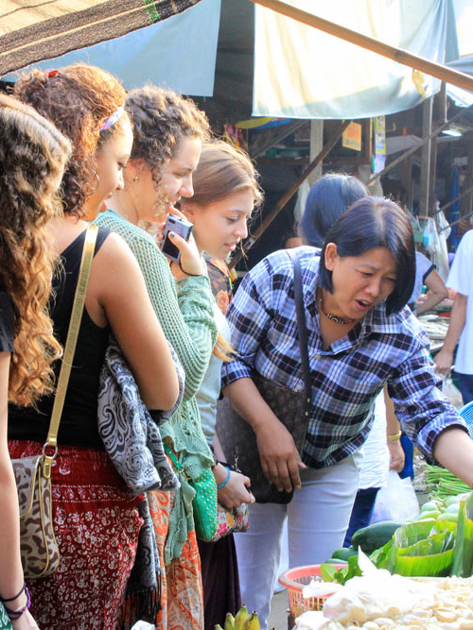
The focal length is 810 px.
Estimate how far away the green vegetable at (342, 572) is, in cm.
212.1
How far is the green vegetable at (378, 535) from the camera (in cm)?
266.0
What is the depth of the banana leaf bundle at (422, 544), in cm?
226.2
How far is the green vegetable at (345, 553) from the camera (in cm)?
258.4
